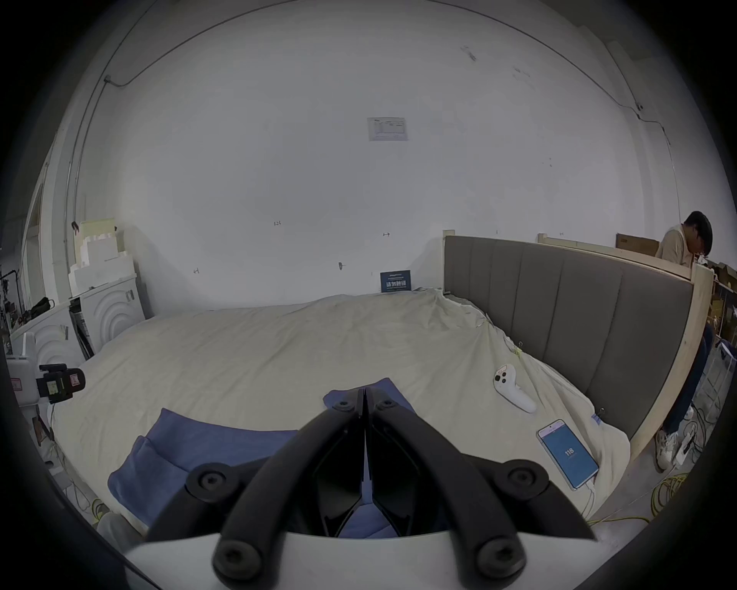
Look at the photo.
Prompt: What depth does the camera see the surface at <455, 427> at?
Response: 34.3 cm

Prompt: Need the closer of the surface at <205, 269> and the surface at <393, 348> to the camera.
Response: the surface at <393, 348>

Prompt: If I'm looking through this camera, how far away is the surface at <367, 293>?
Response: 128.1 cm

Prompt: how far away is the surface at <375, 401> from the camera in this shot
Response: 8.9 cm

